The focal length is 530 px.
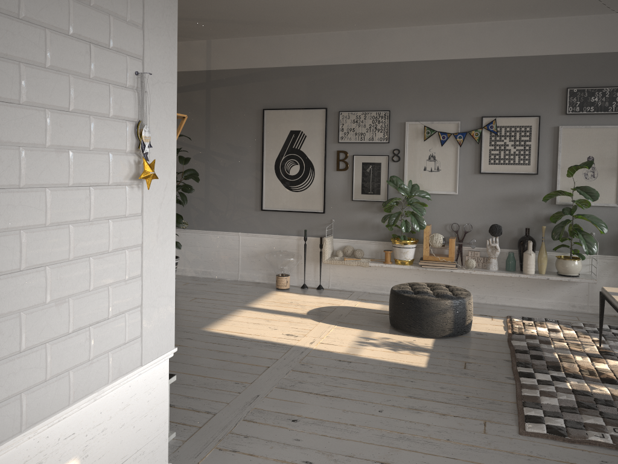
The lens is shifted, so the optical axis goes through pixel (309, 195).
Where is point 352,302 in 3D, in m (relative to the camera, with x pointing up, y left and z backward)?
(-1.13, -0.46, -5.66)

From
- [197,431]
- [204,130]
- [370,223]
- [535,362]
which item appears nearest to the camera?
[197,431]

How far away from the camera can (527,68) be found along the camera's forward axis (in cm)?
556

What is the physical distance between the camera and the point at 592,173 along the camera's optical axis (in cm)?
538

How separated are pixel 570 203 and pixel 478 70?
1.68 meters

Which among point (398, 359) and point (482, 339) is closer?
point (398, 359)

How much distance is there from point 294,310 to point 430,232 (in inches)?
67.5

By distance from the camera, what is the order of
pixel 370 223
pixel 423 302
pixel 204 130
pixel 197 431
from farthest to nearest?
pixel 204 130, pixel 370 223, pixel 423 302, pixel 197 431

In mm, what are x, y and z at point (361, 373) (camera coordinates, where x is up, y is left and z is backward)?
(-1223, -359, -3668)

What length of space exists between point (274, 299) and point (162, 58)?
3930mm

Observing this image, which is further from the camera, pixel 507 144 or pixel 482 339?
pixel 507 144

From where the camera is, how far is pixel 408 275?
237 inches

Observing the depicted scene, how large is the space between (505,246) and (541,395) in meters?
2.57

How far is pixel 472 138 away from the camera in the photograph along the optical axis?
575cm

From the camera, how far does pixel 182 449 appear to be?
2.63 metres

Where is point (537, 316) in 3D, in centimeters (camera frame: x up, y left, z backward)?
(-119, -224, -524)

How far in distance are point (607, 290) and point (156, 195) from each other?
3.61 m

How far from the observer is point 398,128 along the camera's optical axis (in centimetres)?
600

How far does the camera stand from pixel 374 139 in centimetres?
607

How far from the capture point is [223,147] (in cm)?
670

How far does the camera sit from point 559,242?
5.52m

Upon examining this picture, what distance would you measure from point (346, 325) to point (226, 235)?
247cm

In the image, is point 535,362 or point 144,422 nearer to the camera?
point 144,422
